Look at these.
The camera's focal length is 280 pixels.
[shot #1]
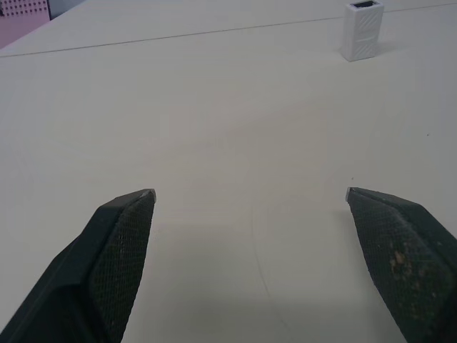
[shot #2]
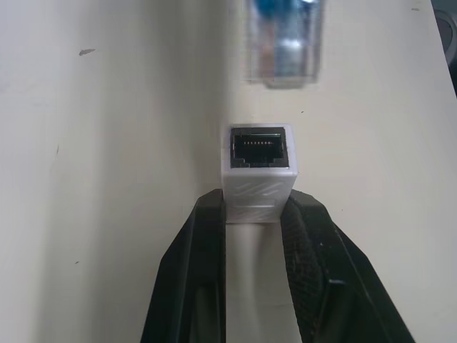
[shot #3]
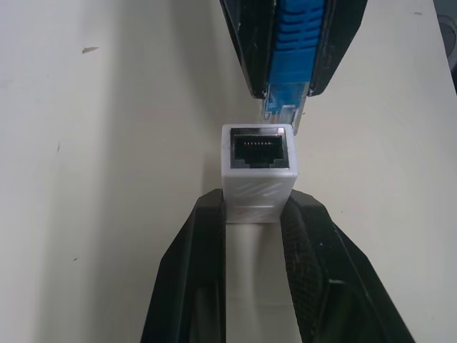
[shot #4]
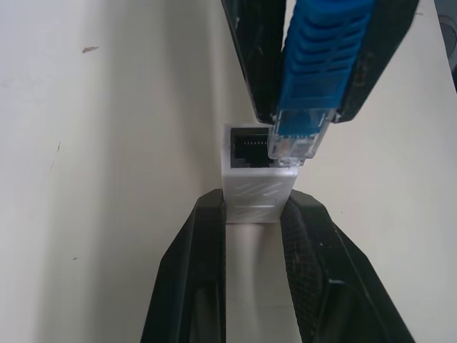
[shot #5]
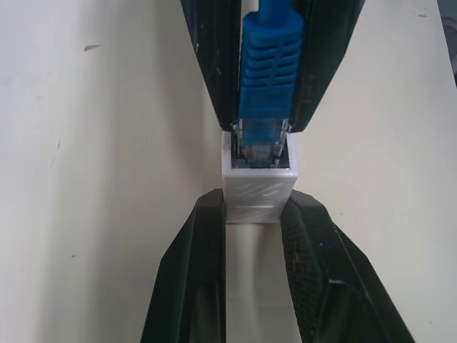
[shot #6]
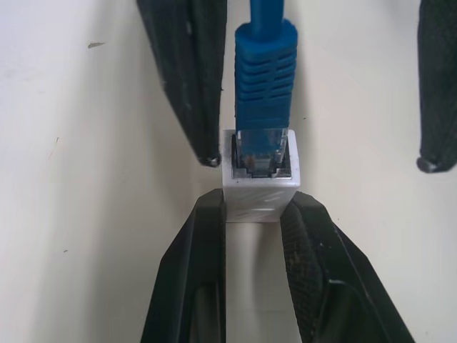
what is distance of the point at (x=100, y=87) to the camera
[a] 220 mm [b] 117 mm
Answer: b
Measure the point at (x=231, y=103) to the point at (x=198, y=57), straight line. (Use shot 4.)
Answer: 27 mm
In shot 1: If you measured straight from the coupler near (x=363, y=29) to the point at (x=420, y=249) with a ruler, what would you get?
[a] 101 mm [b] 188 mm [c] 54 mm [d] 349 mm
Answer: b
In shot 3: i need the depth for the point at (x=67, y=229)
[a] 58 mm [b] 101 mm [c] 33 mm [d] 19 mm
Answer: b
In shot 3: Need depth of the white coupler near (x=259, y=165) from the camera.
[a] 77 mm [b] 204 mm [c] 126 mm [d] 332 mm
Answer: a
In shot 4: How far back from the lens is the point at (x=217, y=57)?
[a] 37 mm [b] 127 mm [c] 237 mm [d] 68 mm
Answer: b
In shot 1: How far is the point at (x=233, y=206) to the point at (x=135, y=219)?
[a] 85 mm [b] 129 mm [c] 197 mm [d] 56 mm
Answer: d
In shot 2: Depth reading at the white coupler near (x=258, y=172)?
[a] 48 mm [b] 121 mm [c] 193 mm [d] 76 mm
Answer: d
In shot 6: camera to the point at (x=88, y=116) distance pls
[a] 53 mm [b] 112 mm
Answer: b
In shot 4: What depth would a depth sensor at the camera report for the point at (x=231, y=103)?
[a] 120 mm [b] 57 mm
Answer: a
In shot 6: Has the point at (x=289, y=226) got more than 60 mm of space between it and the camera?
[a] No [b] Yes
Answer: b
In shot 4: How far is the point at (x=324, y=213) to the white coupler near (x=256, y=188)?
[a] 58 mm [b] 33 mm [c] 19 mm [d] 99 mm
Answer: c
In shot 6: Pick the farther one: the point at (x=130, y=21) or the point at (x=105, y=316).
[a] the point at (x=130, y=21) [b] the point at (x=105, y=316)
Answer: a
